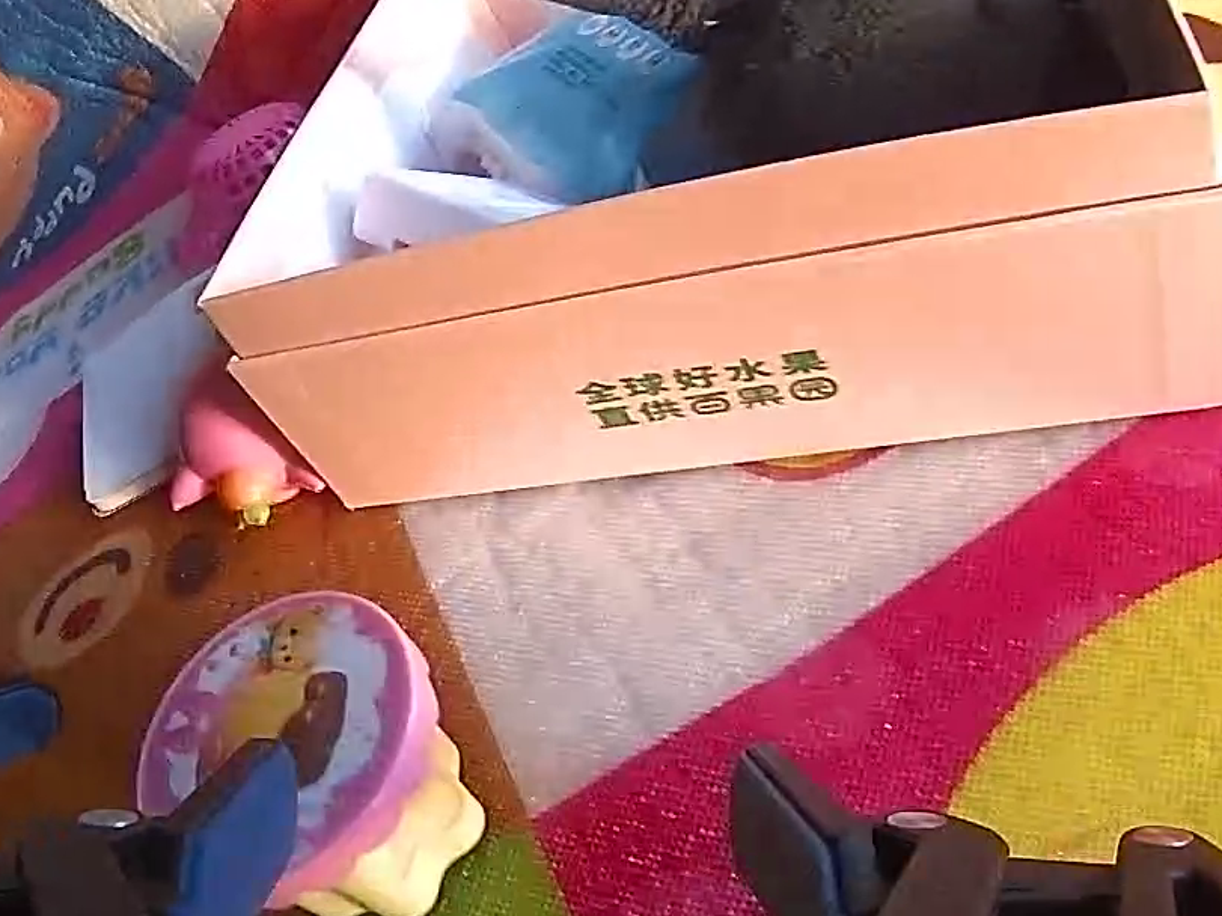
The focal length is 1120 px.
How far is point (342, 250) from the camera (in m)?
0.265
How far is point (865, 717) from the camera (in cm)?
17.8
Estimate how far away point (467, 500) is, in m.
0.252
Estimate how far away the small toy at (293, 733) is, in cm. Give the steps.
Actual size ≈ 5.7 cm
Edges: (193, 659), (459, 857)
Size in pixels = √((459 − 193)² + (857 − 659)²) = 332 px
Distance = focal length × actual size ÷ size in pixels = 1120 × 5.7 ÷ 332 = 19.2 cm
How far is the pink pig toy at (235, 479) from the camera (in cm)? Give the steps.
Actual size ≈ 3.4 cm
Edges: (181, 415), (269, 519)
Size in pixels = √((269 − 181)² + (519 − 415)²) = 136 px
Distance = focal length × actual size ÷ size in pixels = 1120 × 3.4 ÷ 136 = 28.0 cm
